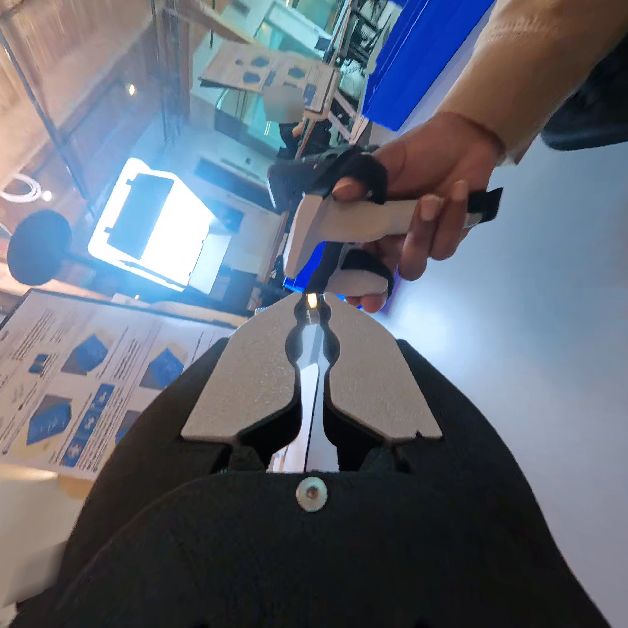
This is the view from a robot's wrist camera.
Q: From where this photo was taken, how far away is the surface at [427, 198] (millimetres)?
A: ~174 mm
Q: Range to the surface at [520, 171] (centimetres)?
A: ~26.0 cm
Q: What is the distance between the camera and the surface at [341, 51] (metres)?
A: ~3.732 m
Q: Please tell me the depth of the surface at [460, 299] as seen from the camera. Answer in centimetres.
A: ~27.5 cm
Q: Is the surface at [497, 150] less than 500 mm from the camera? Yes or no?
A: yes
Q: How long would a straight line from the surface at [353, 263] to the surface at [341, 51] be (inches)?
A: ~201.2 in
